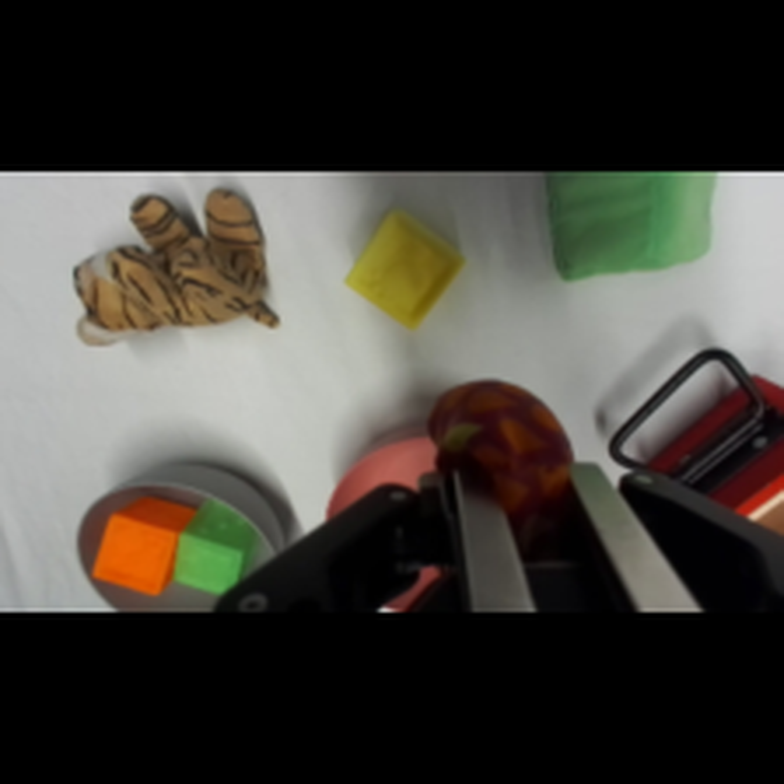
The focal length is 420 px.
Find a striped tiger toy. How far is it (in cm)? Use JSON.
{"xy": [176, 271], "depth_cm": 24.0}
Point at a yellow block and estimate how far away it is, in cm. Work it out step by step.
Position in the image: (407, 267)
Edge pixels: (378, 308), (429, 233)
Span in the image = sqrt((429 - 378)^2 + (308 - 233)^2) = 91 px
Physical span: about 5.5 cm
Distance from the camera = focal length * physical span / span in the image = 420 * 5.5 / 91 = 25.4 cm
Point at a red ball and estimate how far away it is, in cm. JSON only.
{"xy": [502, 442], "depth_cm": 11.2}
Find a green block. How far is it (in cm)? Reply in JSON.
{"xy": [631, 218], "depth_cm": 25.1}
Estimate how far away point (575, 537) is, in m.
0.107
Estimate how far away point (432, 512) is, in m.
0.112
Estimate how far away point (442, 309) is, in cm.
32.1
